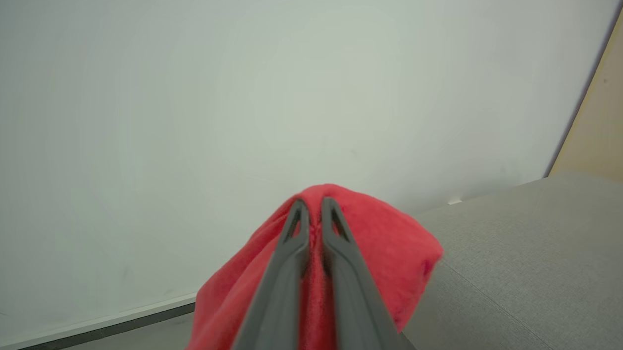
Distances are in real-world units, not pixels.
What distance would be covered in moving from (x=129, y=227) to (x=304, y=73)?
545 millimetres

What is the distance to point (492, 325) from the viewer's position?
0.39 metres

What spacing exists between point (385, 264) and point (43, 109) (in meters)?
0.61

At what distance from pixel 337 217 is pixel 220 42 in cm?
52.2

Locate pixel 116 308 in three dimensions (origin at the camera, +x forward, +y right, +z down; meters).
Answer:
(0.593, -0.512, 0.350)

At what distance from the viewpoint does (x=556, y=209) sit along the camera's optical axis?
0.61m

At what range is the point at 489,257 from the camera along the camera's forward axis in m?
0.47

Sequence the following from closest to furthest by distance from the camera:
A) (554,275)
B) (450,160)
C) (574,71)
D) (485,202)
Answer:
(554,275) → (485,202) → (450,160) → (574,71)

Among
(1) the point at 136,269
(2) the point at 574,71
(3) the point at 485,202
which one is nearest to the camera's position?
(1) the point at 136,269

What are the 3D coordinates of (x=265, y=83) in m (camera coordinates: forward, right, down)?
(0.555, -0.104, -0.208)

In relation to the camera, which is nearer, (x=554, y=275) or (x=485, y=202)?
(x=554, y=275)

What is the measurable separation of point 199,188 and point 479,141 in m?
1.06

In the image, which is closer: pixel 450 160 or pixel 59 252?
pixel 59 252

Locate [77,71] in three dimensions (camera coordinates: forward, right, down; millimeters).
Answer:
(408, -411, -183)

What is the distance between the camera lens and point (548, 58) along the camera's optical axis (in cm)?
98.2

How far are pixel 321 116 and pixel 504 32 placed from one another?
73.0 cm

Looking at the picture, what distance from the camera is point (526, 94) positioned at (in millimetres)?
1011

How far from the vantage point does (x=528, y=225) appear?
21.65 inches

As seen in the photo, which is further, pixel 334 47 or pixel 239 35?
pixel 334 47

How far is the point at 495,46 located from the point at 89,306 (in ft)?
4.72

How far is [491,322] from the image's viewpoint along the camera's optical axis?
0.39 metres

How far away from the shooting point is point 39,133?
1.355 feet

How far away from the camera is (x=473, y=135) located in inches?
37.61
